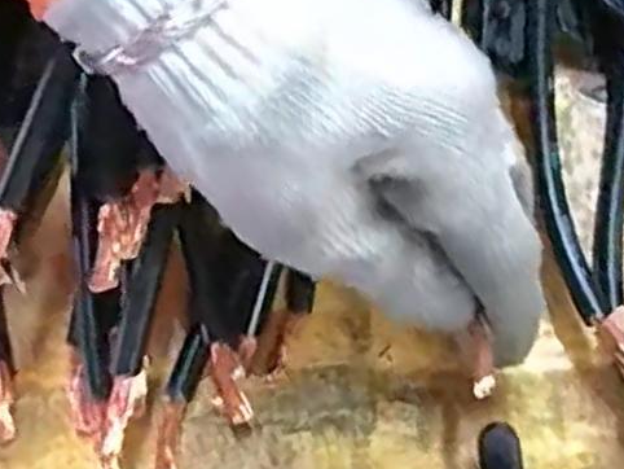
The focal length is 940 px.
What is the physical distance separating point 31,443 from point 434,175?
0.175 metres

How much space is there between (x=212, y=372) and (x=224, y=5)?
14.0cm

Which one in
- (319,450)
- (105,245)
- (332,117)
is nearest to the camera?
(332,117)

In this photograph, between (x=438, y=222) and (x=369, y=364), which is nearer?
(x=438, y=222)

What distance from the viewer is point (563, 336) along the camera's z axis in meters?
0.302

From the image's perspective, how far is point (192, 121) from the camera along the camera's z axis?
213 millimetres

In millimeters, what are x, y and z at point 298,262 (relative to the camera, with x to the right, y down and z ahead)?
(-3, 7, 228)

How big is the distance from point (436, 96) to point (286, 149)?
1.40 inches

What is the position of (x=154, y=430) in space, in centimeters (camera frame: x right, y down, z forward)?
(-5.1, 6.4, 31.1)

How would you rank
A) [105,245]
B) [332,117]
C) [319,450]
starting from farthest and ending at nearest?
[319,450] → [105,245] → [332,117]

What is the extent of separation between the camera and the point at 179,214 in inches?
11.80

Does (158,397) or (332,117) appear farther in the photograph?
(158,397)

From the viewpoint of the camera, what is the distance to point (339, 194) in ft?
0.740

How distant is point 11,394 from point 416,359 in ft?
0.442

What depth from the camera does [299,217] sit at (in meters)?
0.220

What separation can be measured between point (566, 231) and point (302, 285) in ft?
0.288

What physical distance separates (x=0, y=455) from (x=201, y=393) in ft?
0.225

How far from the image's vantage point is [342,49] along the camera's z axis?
8.12 inches

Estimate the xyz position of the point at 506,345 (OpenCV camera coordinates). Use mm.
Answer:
(55, 31, 260)

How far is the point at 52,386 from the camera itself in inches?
12.61

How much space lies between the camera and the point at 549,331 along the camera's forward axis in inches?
11.84

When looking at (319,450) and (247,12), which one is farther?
(319,450)

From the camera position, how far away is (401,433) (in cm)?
30.1
